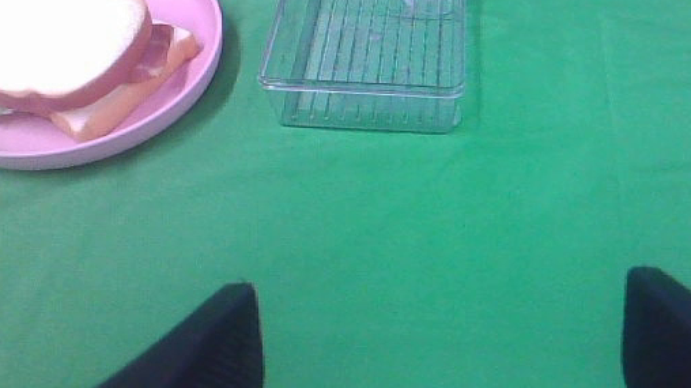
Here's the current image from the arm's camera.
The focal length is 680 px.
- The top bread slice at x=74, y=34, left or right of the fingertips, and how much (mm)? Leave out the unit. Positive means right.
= -224
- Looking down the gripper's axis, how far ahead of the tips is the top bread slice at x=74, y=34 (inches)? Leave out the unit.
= 13.5
